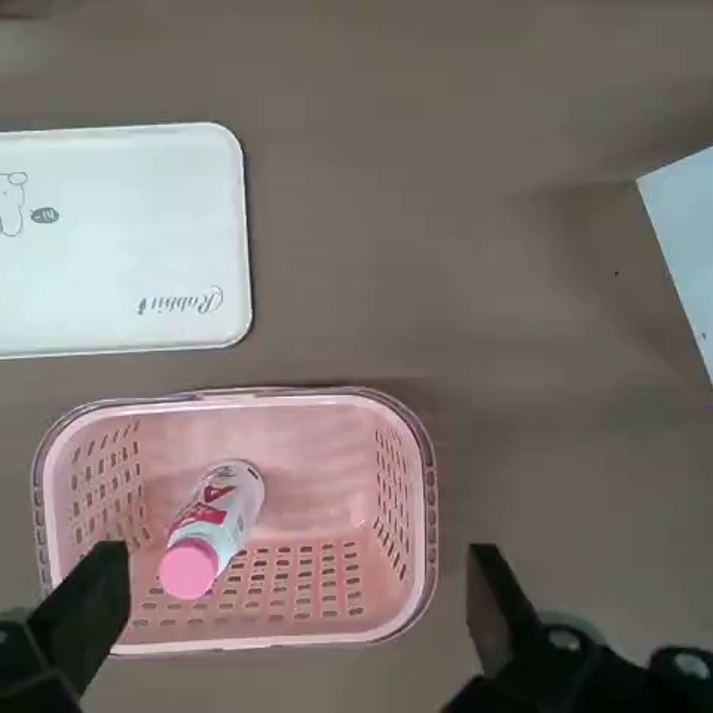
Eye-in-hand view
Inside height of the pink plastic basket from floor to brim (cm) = 17.2
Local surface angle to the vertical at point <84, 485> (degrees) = 5
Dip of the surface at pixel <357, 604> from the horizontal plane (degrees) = 84
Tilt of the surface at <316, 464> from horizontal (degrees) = 1
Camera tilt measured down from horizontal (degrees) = 85
